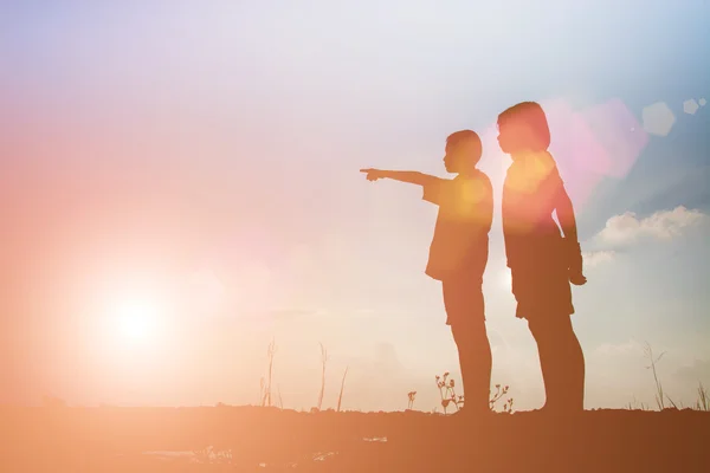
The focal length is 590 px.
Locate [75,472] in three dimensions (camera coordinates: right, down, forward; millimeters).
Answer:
(-1833, 1546, 3893)

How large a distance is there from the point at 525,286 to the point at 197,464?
295 centimetres

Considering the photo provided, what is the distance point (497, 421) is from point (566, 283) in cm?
134

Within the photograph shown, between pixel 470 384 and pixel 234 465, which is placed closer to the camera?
pixel 234 465

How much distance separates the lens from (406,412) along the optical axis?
538cm

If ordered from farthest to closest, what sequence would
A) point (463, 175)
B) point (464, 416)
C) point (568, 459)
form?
point (463, 175) > point (464, 416) > point (568, 459)

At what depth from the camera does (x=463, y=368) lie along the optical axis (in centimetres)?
539

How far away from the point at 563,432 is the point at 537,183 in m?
2.12

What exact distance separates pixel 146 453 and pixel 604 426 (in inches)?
129

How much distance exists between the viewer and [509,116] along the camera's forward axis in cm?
534

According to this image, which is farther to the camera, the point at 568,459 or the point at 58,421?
the point at 58,421

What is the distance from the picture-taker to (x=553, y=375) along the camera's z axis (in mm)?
4754

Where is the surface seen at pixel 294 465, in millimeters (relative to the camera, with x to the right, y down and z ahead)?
(-407, 1529, 3969)

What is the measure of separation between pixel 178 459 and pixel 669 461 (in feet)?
10.4

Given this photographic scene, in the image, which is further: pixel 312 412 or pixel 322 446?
pixel 312 412

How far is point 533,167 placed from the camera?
17.1ft

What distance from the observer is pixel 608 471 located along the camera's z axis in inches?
137

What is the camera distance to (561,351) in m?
4.77

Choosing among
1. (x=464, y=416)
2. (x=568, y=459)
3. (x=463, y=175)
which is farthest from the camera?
(x=463, y=175)

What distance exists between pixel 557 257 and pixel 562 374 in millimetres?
959

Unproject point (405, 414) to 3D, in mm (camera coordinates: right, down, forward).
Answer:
(444, 1574, 5254)

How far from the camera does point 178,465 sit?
3.98 metres

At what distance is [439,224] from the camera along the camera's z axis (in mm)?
5859
